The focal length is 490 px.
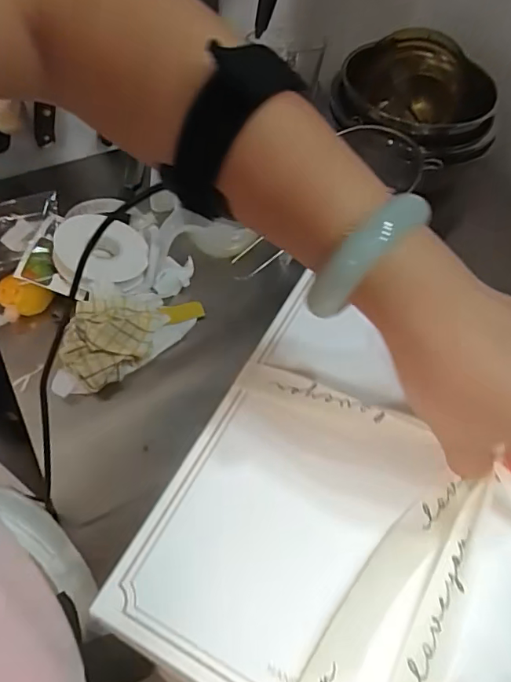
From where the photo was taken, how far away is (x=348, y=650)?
224mm

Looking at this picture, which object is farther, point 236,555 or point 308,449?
point 308,449

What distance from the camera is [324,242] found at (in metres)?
0.192

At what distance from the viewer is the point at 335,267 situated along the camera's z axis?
0.634 feet

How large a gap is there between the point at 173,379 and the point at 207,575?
0.887m

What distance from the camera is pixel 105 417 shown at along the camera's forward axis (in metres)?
1.161

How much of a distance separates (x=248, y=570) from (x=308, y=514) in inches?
1.62

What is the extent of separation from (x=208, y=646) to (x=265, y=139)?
0.717 ft

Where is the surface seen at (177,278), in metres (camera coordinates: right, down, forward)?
(-0.102, -0.081, 0.641)

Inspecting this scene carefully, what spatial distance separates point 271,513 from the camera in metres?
0.262

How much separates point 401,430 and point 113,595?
167mm

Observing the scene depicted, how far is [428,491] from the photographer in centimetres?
26.2

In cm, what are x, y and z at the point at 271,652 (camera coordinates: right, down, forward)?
(0.7, 14.0, 22.3)

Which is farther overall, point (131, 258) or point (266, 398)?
point (131, 258)

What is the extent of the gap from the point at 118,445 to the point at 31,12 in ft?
3.464

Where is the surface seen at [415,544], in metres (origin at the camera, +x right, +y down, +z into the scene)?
(0.080, 0.101, 0.248)

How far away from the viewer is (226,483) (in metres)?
0.268

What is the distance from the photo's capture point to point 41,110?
760 mm

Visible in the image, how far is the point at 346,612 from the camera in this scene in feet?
0.766

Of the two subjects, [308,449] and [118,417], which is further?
[118,417]

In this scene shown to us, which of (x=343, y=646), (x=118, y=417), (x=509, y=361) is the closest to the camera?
(x=509, y=361)

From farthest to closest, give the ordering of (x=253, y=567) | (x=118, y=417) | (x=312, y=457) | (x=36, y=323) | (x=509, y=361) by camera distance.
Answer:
(x=118, y=417)
(x=36, y=323)
(x=312, y=457)
(x=253, y=567)
(x=509, y=361)

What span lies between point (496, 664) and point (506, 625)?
18 millimetres
